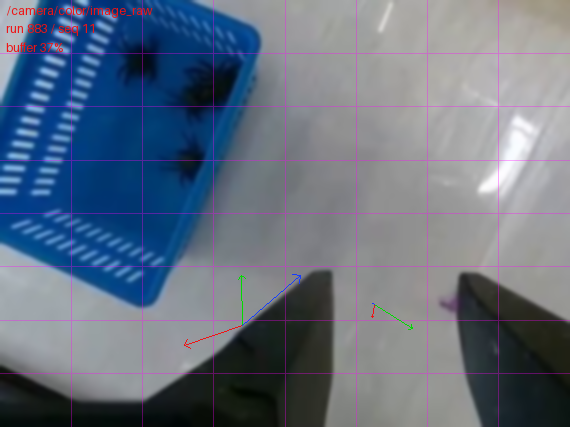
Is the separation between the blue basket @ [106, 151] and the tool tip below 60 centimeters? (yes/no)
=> yes
